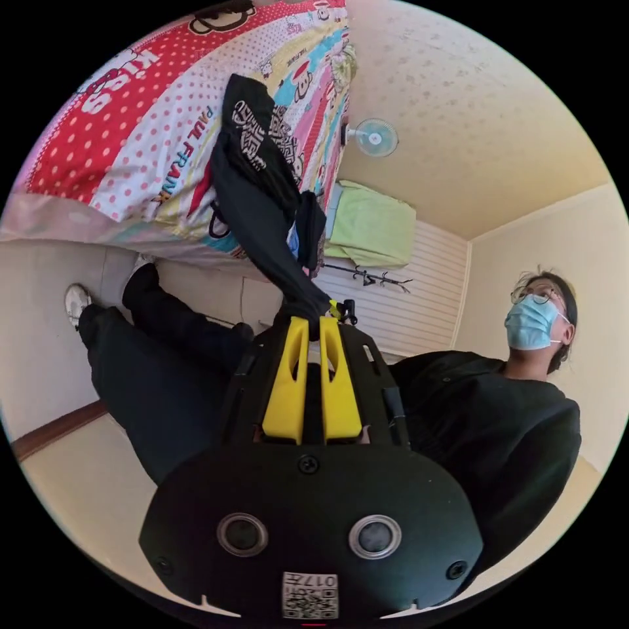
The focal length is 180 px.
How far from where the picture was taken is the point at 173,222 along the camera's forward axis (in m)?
0.235

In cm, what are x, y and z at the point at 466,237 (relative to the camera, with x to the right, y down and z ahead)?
(292.0, -166.4, 275.5)

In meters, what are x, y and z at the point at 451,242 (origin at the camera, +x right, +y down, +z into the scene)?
(2.542, -1.513, 2.839)

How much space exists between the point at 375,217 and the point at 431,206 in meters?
1.030

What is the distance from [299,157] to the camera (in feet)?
2.013

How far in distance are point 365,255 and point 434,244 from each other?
4.938 feet

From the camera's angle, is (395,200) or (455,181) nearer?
(455,181)

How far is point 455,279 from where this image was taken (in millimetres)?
2919

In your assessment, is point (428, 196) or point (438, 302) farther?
point (438, 302)

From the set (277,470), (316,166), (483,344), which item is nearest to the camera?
(277,470)

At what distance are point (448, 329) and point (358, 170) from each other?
10.303ft

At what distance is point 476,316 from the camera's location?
8.301 feet

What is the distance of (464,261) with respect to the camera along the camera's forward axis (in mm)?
2862

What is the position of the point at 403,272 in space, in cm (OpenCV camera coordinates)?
(146.7, -85.0, 293.9)

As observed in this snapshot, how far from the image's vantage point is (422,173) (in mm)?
1708

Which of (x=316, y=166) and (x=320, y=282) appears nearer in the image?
(x=316, y=166)

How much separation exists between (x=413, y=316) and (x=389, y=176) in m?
2.304

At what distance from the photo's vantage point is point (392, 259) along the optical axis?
104.66 inches

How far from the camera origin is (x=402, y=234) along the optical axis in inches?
101.50

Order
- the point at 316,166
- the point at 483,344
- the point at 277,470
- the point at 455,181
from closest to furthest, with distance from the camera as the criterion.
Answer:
the point at 277,470 < the point at 316,166 < the point at 455,181 < the point at 483,344

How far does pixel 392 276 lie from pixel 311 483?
3266 mm

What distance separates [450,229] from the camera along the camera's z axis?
2.735m

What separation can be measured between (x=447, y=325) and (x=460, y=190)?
92.19 inches
